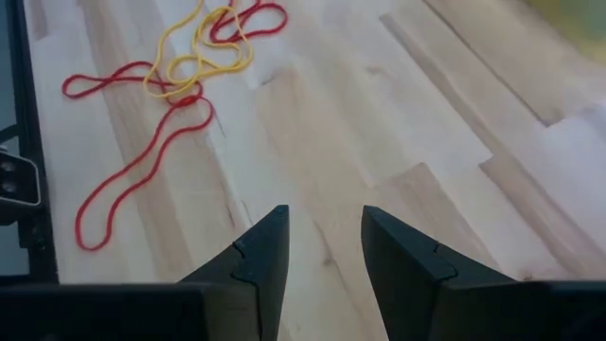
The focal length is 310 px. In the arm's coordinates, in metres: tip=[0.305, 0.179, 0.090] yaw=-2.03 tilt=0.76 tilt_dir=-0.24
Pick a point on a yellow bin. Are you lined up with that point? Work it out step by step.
Yellow bin: at (578, 15)
Going straight down, the gripper lands at: (349, 254)
Gap right in the image ~ 0.192 m
Gap up in the image ~ 0.183 m
Image right, in the arm's axes = (cos(yaw), sin(yaw)) = (cos(-2.03), sin(-2.03)) = (-0.443, -0.896)
Image up, in the arm's axes = (-sin(yaw), cos(yaw)) = (0.896, -0.443)
Move = gap right * image right + gap up * image up = 0.192 * (-0.443, -0.896) + 0.183 * (0.896, -0.443) = (0.079, -0.253) m
Goal = tip + move = (0.305, 0.179) + (0.079, -0.253) = (0.384, -0.074) m
Distance to move = sqrt(0.079**2 + (-0.253)**2) = 0.265 m
Lined up (within 0.02 m)? 0.265 >= 0.02, so no
